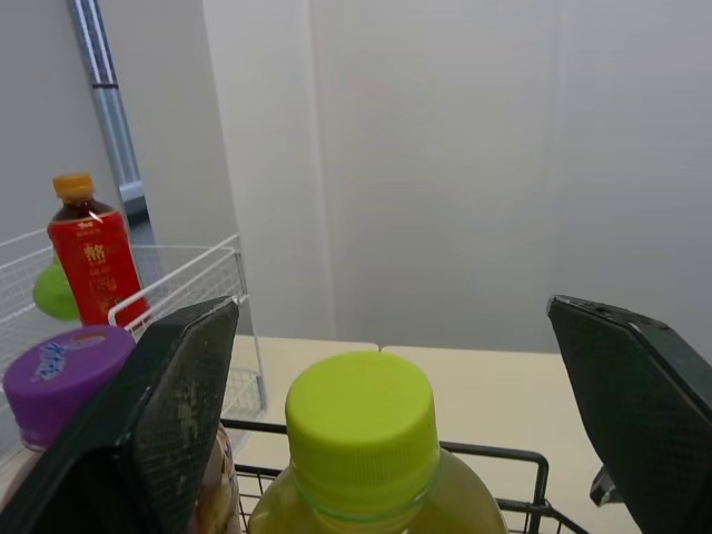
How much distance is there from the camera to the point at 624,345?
7.4cm

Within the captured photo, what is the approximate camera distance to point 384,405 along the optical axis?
8.2 centimetres

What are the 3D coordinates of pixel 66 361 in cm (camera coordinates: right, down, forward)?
(-8.2, 2.6, 12.2)

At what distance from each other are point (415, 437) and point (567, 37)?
95.0cm

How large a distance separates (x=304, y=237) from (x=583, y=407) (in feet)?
2.866

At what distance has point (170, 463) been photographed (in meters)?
0.064

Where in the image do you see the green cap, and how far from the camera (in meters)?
(362, 427), 0.077 meters

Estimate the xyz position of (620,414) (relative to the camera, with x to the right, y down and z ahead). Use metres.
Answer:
(0.045, 0.025, 0.075)

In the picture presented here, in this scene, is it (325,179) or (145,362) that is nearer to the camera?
(145,362)

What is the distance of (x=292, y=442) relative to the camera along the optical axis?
0.082m

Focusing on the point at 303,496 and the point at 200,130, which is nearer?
the point at 303,496

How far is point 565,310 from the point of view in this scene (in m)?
0.094

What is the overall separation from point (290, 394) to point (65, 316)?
1.384 feet

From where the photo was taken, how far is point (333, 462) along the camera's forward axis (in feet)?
0.250

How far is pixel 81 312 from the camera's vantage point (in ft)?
1.223

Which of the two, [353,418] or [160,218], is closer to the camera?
[353,418]

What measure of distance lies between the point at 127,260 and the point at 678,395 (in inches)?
15.87

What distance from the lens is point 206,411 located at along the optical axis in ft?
0.250
